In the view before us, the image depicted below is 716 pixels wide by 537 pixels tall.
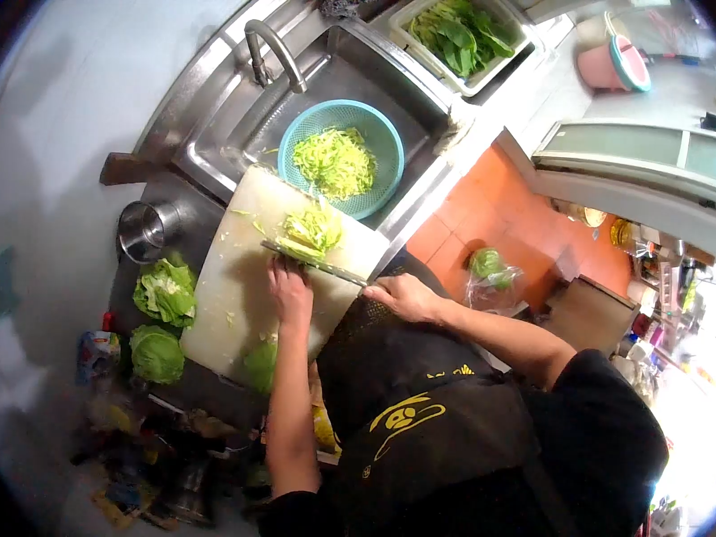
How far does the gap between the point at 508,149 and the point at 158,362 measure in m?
1.659

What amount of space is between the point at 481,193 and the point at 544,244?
66.9cm

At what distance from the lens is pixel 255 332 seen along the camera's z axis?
1.944 feet

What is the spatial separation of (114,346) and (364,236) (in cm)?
69.7

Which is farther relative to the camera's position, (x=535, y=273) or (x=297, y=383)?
(x=535, y=273)

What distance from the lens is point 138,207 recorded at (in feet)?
1.434

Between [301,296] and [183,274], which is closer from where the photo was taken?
[301,296]

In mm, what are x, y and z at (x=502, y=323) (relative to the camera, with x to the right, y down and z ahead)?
(223, 84, 376)

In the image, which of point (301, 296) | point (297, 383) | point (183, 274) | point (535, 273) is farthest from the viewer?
point (535, 273)

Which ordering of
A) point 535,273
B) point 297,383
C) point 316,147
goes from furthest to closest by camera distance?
1. point 535,273
2. point 316,147
3. point 297,383

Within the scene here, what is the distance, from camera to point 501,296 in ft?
4.665

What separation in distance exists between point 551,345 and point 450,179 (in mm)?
407

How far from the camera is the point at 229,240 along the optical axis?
519 millimetres

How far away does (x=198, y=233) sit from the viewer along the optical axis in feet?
2.366

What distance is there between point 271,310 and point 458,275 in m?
1.135

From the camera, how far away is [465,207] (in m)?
1.354

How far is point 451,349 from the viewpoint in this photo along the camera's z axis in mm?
415

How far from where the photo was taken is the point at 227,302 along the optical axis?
55.4 centimetres

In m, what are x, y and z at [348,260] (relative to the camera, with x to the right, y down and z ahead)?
(-0.019, -0.016, 0.567)

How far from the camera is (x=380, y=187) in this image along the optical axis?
2.255 ft

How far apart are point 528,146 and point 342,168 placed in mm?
1081

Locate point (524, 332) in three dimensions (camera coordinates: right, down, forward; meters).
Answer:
(0.248, 0.096, 0.349)

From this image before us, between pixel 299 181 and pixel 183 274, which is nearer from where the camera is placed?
pixel 183 274
